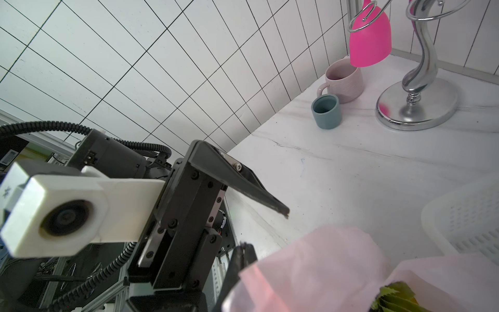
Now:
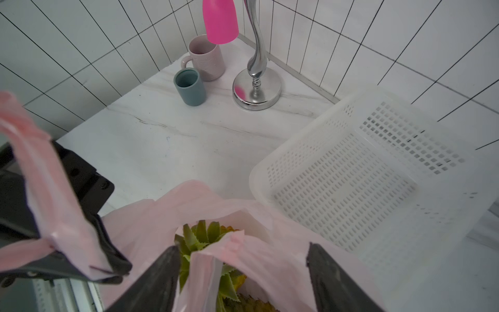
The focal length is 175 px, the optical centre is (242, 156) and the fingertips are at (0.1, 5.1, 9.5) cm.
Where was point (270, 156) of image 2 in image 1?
[455, 193]
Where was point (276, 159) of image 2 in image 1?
[467, 198]
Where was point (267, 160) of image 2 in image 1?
[449, 197]
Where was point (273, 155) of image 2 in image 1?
[462, 192]
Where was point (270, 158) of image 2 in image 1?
[455, 195]
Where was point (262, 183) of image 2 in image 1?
[440, 224]
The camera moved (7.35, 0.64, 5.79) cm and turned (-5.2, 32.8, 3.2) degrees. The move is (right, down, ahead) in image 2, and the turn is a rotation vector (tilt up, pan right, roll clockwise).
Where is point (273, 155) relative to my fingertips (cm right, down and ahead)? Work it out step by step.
Same point in image 1: (462, 192)
Lens distortion: small
With the camera's turn undone = (462, 192) rotated by (5.2, -32.8, -3.2) degrees = (301, 160)
Shift in x = 301 − 273 = 28 px
Pixels from centre = 301 − 242 = 59 px
Depth = (focal length × move right − pixels from centre × move ahead) / shift = (175 × 7.35 − 59 × 5.79) / 28 = (1286.25 − 341.61) / 28 = 944.64 / 28 = 33.7 cm
Right of the camera = (x − centre x) × depth / focal length = (273 − 242) × 33.7 / 175 = 6.0 cm
Down from the camera = (y − centre y) × depth / focal length = (155 − 156) × 33.7 / 175 = -0.2 cm
From the fingertips = (right, down, depth) − fingertips = (6.0, -0.2, 33.7) − (0.1, 5.1, 9.5) = (5.9, -5.3, 24.2) cm
Between the fingers? no
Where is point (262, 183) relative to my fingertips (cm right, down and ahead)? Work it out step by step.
Same point in image 1: (440, 224)
Lens distortion: small
With the camera's turn undone = (440, 224) rotated by (5.2, -32.8, -3.2) degrees = (291, 183)
Shift in x = 291 − 262 = 29 px
Pixels from centre = 291 − 242 = 49 px
Depth = (focal length × move right − pixels from centre × move ahead) / shift = (175 × 7.35 − 49 × 5.79) / 29 = (1286.25 − 283.71) / 29 = 1002.54 / 29 = 34.6 cm
Right of the camera ≈ 4.0 cm
Down from the camera ≈ 5.1 cm
From the fingertips = (right, down, depth) − fingertips = (4.0, 5.1, 34.6) − (0.1, 5.1, 9.5) = (3.9, 0.0, 25.1) cm
Between the fingers? no
